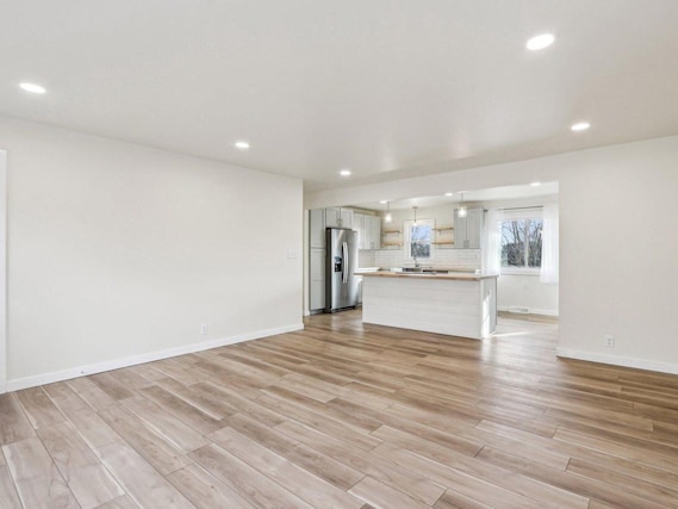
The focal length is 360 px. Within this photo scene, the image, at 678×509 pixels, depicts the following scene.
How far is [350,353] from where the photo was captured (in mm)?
4545

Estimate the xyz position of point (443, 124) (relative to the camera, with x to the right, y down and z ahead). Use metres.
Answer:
(1.01, -1.25, 3.46)

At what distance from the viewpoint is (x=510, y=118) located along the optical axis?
3.27 metres

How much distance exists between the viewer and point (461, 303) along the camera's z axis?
5447 millimetres

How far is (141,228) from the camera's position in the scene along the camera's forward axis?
4140mm

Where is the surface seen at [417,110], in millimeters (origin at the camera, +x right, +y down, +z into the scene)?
(683, -1252, 3121)

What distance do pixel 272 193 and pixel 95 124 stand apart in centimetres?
248

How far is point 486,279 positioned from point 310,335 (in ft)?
9.38

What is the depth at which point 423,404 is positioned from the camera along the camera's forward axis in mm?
2945

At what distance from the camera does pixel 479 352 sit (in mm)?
4573

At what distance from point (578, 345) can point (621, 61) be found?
127 inches

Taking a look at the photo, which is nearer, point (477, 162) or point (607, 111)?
point (607, 111)

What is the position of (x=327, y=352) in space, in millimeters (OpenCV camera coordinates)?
(-151, 1245, 4592)

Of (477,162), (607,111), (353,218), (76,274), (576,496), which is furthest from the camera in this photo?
(353,218)

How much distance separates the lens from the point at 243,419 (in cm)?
270

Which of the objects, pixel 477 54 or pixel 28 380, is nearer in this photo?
pixel 477 54

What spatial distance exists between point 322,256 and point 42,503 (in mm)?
6056

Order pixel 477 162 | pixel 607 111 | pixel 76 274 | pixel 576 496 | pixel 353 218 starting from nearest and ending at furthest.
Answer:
1. pixel 576 496
2. pixel 607 111
3. pixel 76 274
4. pixel 477 162
5. pixel 353 218

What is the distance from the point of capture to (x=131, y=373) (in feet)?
12.4

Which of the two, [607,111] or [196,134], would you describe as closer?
[607,111]

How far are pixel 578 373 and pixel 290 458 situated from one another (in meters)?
3.19

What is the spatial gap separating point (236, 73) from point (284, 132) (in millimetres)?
1211

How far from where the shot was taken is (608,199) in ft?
13.3
